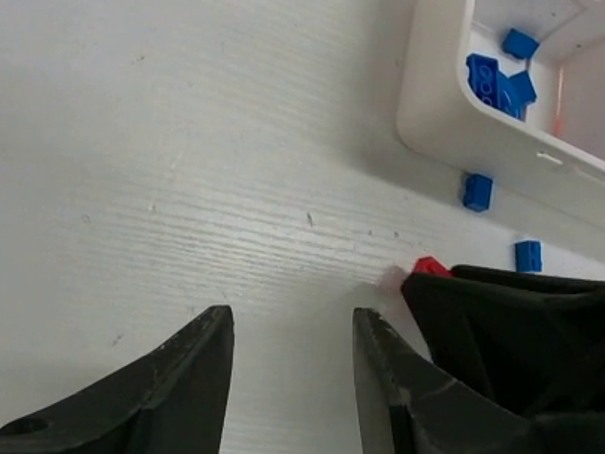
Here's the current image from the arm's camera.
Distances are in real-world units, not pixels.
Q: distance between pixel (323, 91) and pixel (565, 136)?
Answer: 13.5 centimeters
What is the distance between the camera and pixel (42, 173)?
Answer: 21.0 centimeters
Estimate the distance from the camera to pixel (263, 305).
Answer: 23.3 centimeters
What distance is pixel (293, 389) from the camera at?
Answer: 23.1 centimeters
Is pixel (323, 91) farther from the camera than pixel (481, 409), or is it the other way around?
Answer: Pixel (323, 91)
